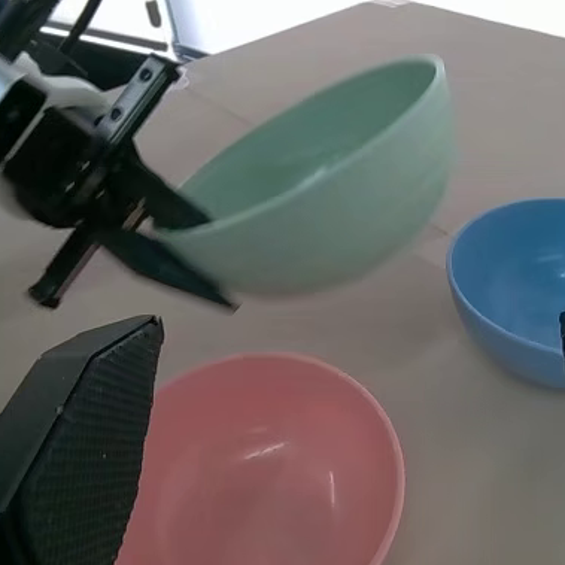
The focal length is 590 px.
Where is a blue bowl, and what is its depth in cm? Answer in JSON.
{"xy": [538, 260], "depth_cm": 36.5}
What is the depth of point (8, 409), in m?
0.068
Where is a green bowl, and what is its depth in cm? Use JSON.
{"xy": [312, 200], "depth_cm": 19.6}
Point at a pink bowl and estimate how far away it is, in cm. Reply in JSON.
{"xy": [266, 515], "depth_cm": 28.0}
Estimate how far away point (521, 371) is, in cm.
30.8
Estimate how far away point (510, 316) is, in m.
0.343
